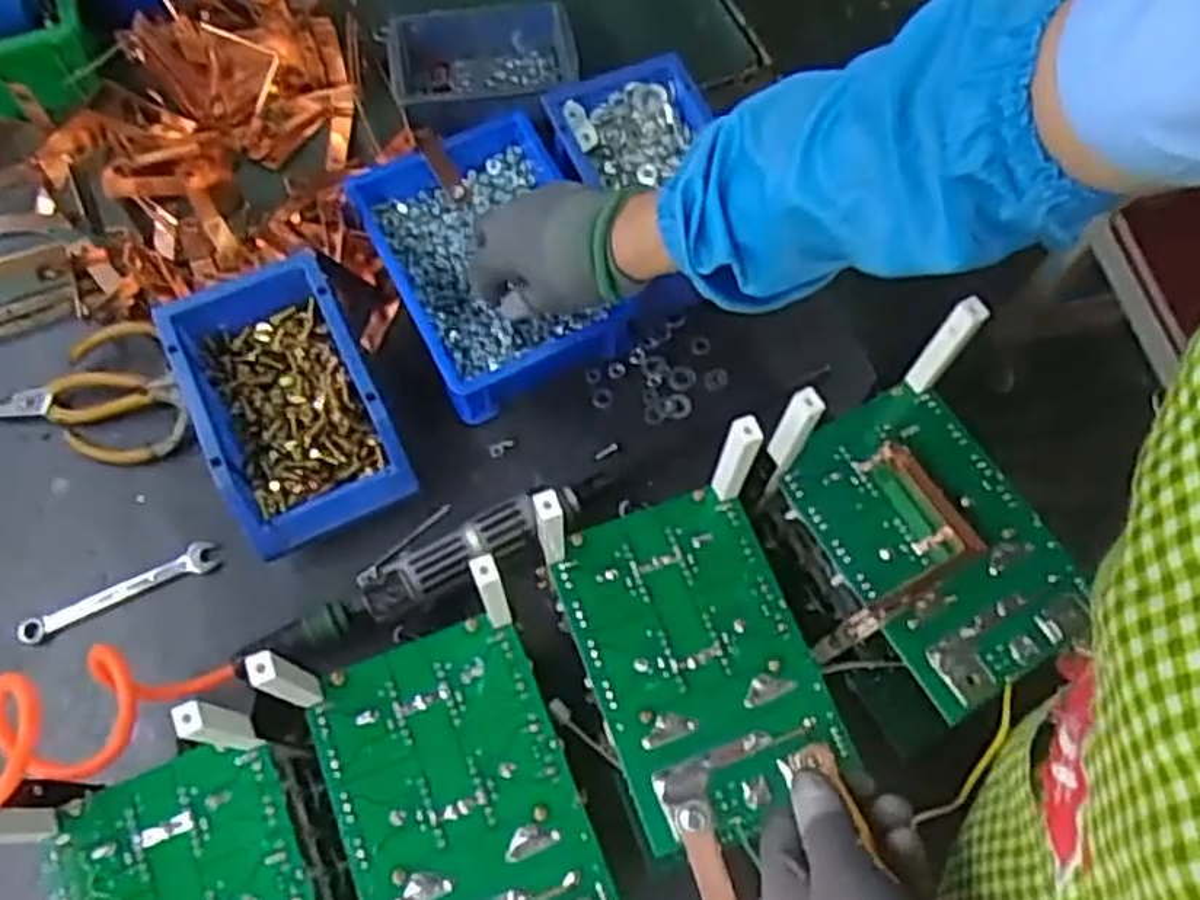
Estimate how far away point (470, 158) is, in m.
0.634
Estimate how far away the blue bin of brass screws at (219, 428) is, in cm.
61.6
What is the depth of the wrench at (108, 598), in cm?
61.0
